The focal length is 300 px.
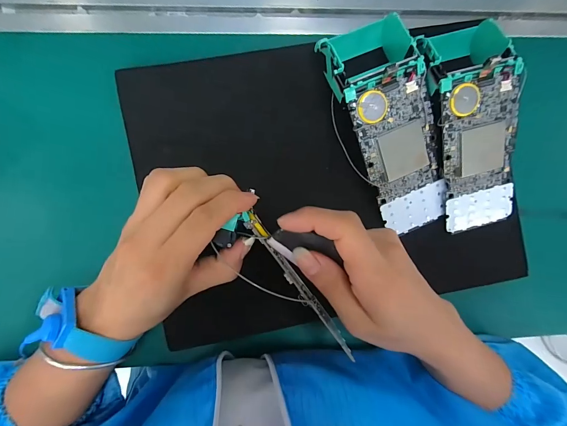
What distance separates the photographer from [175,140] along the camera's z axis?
10.57 inches

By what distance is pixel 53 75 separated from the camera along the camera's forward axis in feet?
1.030

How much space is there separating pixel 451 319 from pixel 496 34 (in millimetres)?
229

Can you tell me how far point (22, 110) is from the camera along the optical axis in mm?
305

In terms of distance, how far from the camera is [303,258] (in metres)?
0.186

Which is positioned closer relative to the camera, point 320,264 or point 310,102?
point 320,264

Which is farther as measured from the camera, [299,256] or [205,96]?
[205,96]

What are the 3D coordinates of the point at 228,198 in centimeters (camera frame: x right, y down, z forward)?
(-3.4, -0.9, 18.6)

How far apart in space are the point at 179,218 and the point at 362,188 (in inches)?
6.26

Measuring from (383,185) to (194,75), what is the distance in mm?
192

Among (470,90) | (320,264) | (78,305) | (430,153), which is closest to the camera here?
(320,264)

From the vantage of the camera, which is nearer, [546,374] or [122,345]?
[122,345]

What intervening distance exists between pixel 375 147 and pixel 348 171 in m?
0.032

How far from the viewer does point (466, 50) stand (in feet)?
0.897

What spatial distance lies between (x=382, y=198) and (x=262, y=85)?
0.143 meters

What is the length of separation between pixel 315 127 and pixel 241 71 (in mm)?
80

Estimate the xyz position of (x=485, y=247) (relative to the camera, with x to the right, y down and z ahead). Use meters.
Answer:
(0.203, 0.034, 0.302)

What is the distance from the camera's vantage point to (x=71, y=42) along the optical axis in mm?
310

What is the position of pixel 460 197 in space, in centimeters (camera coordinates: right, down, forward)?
(15.7, -1.3, 26.6)

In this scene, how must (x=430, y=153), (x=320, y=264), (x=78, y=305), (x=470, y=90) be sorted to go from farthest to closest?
1. (x=430, y=153)
2. (x=470, y=90)
3. (x=78, y=305)
4. (x=320, y=264)

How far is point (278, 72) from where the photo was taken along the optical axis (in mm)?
259

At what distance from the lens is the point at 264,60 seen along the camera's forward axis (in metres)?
0.257

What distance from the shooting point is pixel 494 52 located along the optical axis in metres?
0.249
